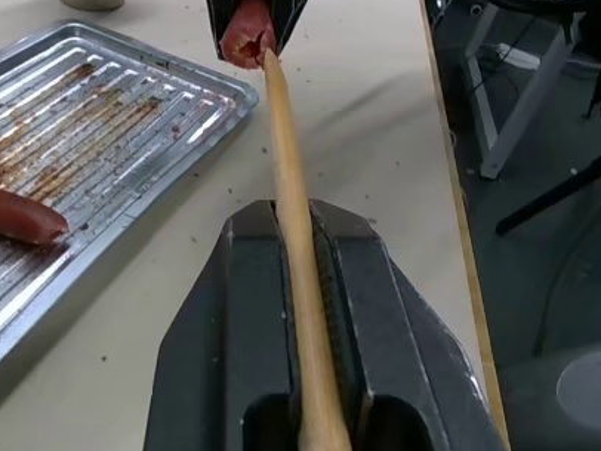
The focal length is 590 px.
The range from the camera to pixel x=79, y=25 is 14.2 inches.
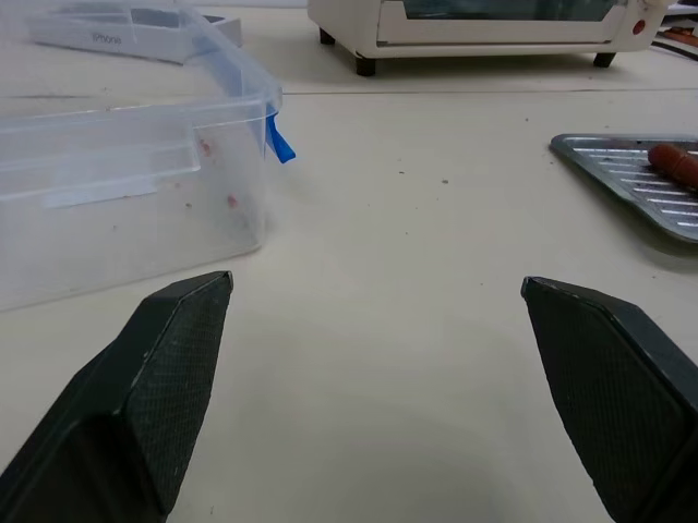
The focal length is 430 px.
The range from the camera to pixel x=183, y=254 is 6.7 inches.
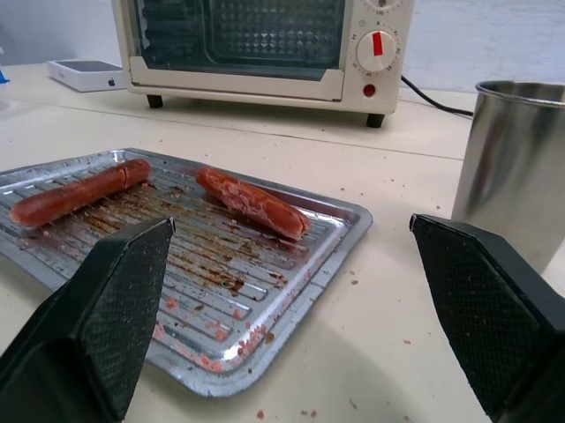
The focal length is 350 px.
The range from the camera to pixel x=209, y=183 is 9.0 inches.
